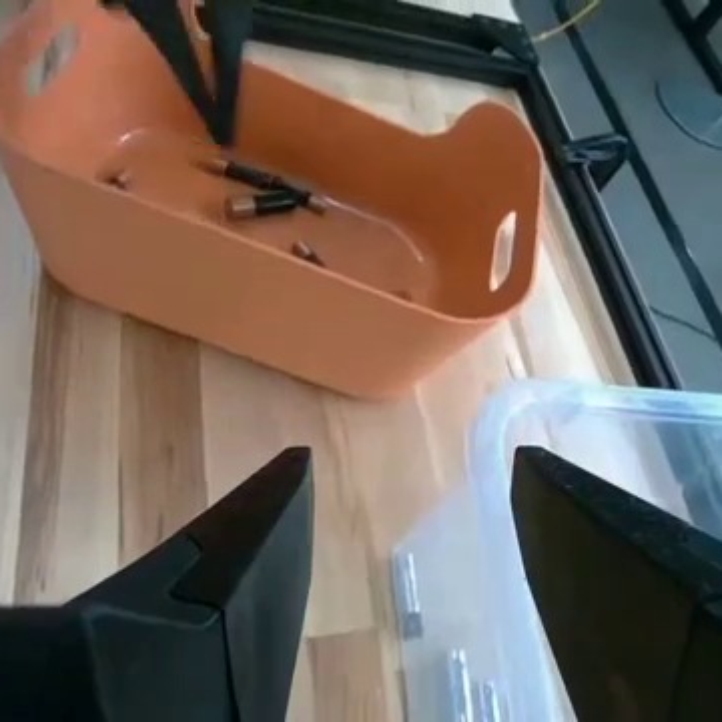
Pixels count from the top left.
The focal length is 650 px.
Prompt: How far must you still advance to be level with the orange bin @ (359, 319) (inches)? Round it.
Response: roughly 8 inches

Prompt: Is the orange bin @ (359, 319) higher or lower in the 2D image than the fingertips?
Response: higher

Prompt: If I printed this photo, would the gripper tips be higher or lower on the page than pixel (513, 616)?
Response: higher

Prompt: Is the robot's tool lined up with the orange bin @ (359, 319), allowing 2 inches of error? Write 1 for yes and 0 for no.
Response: 1

